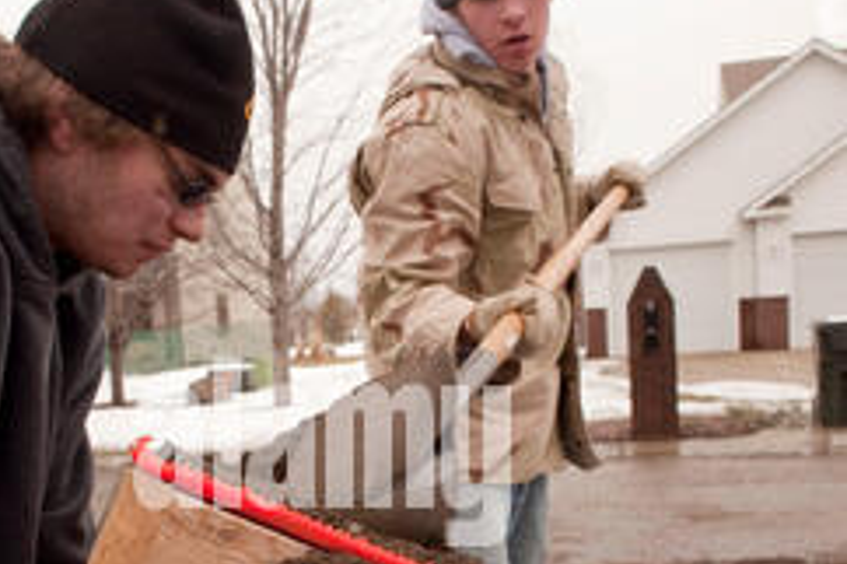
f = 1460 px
Depth to the shovel, please.
Options: 6.3 feet | 10.3 feet | 3.8 feet | 17.0 feet
6.3 feet
